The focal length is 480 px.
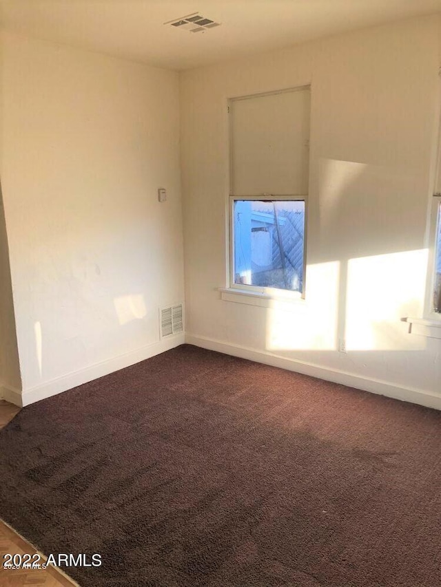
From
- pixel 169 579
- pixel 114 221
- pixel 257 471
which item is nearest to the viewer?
pixel 169 579

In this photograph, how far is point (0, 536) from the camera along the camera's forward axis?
7.81 ft

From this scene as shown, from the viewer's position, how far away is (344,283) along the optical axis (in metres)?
3.90

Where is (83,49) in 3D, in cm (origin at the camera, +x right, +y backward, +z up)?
(-107, -380, 192)

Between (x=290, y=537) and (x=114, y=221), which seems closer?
(x=290, y=537)

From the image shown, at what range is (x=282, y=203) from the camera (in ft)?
13.9

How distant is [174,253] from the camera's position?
489cm

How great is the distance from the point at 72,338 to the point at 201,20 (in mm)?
2589

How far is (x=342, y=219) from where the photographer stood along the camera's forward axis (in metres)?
3.83

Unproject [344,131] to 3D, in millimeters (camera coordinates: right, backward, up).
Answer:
(946, -3701, 1244)

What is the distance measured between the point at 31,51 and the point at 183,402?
2.82 m

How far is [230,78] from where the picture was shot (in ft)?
14.0

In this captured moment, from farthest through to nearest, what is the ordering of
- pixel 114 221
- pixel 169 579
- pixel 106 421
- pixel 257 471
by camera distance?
pixel 114 221
pixel 106 421
pixel 257 471
pixel 169 579

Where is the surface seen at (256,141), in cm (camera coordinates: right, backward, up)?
(32, -427, 134)

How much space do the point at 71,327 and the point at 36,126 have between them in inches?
62.3

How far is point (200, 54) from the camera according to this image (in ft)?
13.3

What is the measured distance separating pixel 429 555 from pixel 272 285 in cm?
263

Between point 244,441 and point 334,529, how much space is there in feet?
3.03

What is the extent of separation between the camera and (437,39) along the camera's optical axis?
3.20 m

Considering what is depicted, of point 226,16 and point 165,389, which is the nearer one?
point 226,16

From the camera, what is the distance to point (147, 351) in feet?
15.5

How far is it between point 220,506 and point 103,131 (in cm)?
306

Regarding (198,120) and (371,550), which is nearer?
(371,550)
